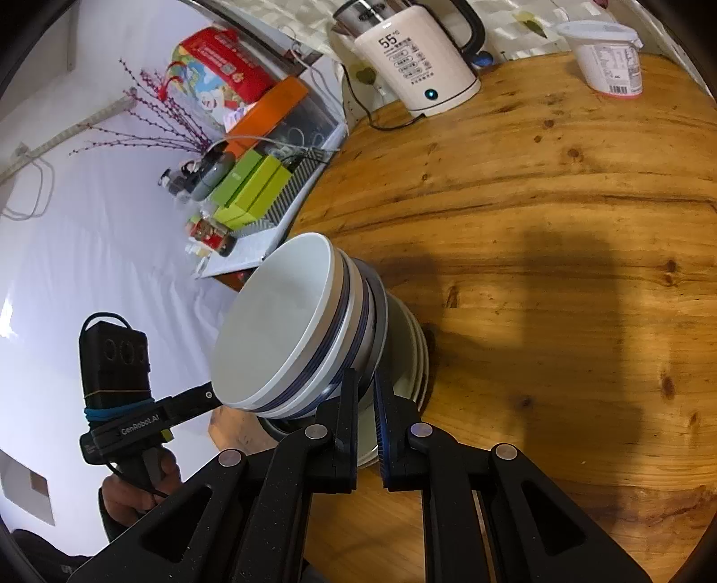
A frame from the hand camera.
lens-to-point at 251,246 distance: 60.7 centimeters
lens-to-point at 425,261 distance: 23.3 centimeters
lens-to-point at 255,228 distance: 60.5 centimeters
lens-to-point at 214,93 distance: 48.2 centimeters
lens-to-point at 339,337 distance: 12.0 centimeters
